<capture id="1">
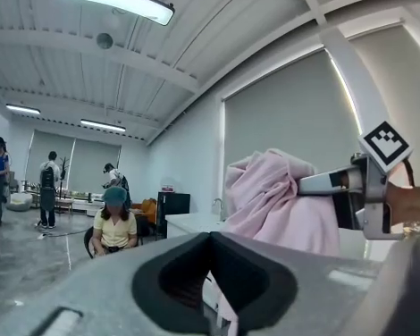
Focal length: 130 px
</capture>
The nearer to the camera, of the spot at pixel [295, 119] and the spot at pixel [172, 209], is the spot at pixel [295, 119].
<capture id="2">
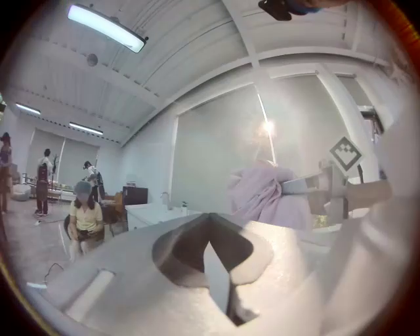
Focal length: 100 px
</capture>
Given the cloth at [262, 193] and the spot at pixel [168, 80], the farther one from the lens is the spot at pixel [168, 80].
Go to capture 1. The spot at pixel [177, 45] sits 135 cm from the camera.
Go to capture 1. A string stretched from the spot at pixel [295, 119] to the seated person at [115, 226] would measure 199 cm.
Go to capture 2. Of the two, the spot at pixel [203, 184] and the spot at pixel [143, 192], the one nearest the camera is the spot at pixel [203, 184].
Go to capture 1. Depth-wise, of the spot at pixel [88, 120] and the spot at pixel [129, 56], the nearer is the spot at pixel [129, 56].
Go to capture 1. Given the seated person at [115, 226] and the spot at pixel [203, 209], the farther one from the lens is the spot at pixel [203, 209].
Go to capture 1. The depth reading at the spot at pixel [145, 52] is 141 cm.
